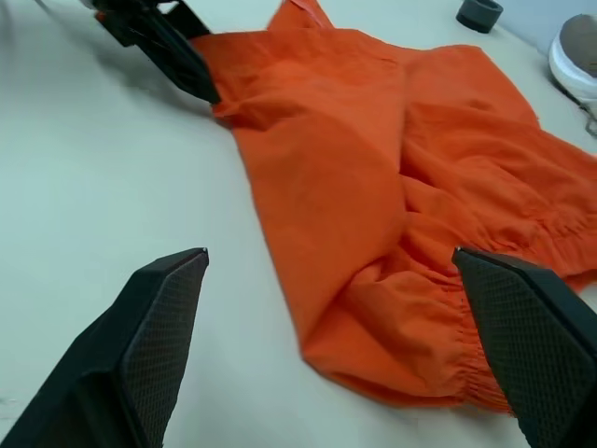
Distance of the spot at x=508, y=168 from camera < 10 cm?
Nope
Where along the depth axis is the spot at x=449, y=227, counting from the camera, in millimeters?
Somewhere near 214 mm.
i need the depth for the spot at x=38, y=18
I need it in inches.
The camera is 11.6 in from the spot at x=38, y=18.
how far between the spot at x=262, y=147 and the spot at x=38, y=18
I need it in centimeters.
Just about 22.6 cm.
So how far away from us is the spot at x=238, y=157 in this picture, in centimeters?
About 25.7 cm.
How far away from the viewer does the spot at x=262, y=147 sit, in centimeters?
It's roughly 24.5 cm from the lens.
